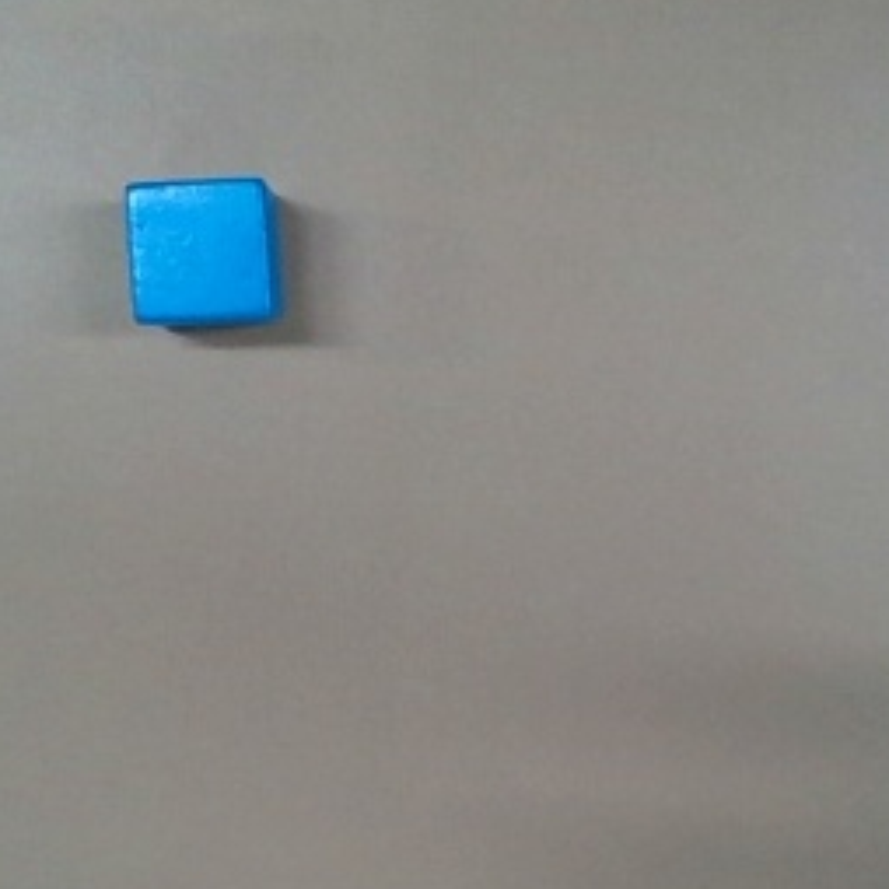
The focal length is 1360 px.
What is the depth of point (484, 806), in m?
0.567
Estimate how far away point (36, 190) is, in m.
0.523
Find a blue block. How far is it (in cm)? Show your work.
Location: (201, 236)
Edges: (129, 258), (276, 248)
Size in pixels = sqrt((276 - 129)^2 + (258 - 248)^2) = 147 px
True size: about 5.2 cm
Distance = focal length * true size / size in pixels = 1360 * 5.2 / 147 = 48.1 cm
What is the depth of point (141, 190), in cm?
47.9
